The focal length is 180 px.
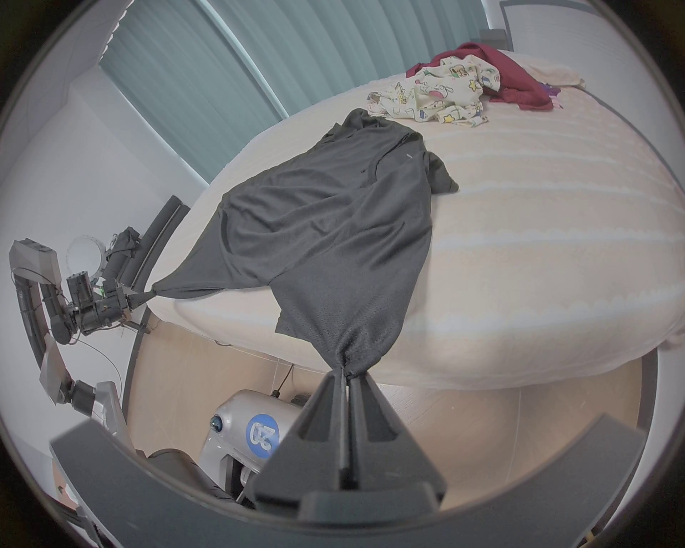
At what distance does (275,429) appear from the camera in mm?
298

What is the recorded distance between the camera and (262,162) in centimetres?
60.6

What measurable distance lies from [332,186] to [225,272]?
23.3cm

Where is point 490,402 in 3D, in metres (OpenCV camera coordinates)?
(0.385, 0.332, 0.340)

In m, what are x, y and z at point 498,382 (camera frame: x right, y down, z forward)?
(0.159, 0.110, 0.136)

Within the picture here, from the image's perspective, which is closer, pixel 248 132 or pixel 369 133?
pixel 369 133

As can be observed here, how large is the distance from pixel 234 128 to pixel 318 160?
1966 mm

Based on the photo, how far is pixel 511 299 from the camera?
11.8 centimetres

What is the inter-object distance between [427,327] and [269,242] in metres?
0.236

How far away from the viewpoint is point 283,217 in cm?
27.3

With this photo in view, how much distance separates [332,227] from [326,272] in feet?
0.213

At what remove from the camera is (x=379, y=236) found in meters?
0.177

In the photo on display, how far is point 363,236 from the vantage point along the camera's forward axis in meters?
0.181

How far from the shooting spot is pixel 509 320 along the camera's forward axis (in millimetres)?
114

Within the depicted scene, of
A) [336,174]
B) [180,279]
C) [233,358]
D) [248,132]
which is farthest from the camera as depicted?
[248,132]

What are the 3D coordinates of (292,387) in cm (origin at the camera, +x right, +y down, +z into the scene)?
(-17.4, 39.8, 57.8)

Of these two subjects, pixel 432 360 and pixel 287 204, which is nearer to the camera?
pixel 432 360

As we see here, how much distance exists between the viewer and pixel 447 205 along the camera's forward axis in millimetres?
182

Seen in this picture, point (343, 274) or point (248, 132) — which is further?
point (248, 132)

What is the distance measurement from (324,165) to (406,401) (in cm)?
61.1

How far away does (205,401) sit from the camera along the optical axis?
0.695 m

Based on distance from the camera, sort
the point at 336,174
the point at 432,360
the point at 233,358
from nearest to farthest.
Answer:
the point at 432,360, the point at 336,174, the point at 233,358

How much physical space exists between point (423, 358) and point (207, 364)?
3.701 ft
